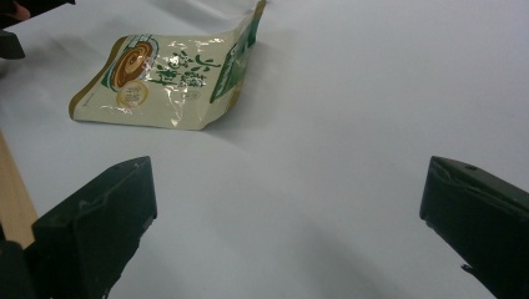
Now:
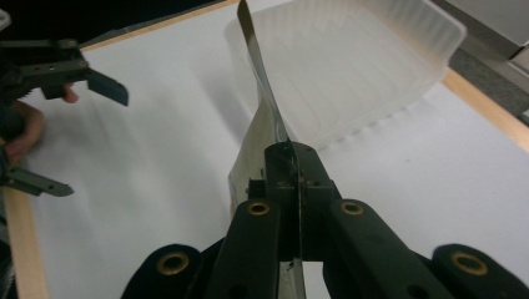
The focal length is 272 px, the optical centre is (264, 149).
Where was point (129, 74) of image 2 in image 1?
[81, 15]
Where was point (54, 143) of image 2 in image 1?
[15, 70]
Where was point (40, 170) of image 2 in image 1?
[2, 89]
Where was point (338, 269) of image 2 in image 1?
on the gripper
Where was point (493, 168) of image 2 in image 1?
out of view
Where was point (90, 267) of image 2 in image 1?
[57, 133]
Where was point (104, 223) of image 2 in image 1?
[67, 103]
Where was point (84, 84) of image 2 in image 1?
[40, 31]
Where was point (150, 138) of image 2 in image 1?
[106, 43]
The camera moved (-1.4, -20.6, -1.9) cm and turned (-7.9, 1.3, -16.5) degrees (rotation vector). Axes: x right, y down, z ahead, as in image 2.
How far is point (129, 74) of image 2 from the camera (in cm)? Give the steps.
Same point in image 1: (81, 15)
Lens distortion: small
With the camera's turn undone = (81, 15) rotated by (7.9, -1.3, 16.5) degrees = (110, -92)
Shift in y = -92 - 74 = -166 px
Pixels from centre = -92 - 149 = -241 px
Depth = (focal length * move down - pixels from centre * move ahead) / shift = (272 * (-20.6) - (-241) * (-1.9)) / (-166) = (-5603.2 - 457.9) / (-166) = -6061.1 / (-166) = 36.5 cm
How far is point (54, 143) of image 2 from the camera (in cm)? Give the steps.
Same point in image 1: (15, 70)
Lens distortion: small
With the camera's turn undone = (15, 70) rotated by (7.9, -1.3, 16.5) degrees = (27, -51)
Shift in y = -51 - 143 = -194 px
Pixels from centre = -51 - 149 = -200 px
Depth = (focal length * move down - pixels from centre * move ahead) / shift = (272 * (-20.6) - (-200) * (-1.9)) / (-194) = (-5603.2 - 380) / (-194) = -5983.2 / (-194) = 30.8 cm
